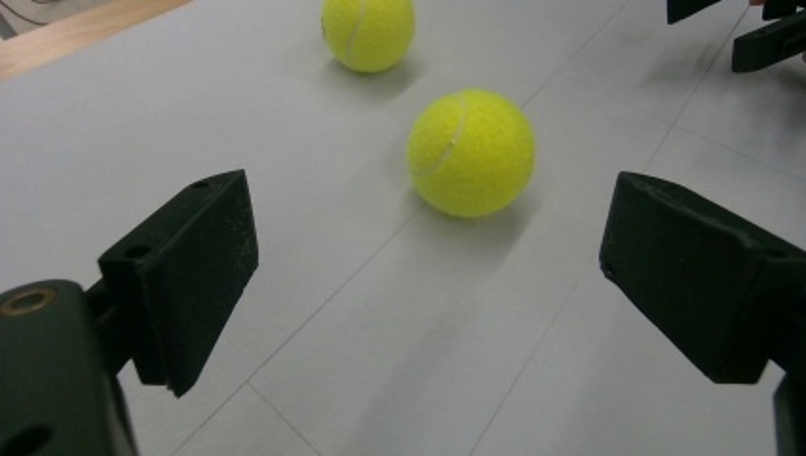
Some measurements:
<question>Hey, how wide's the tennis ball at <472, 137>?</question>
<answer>~63 mm.</answer>
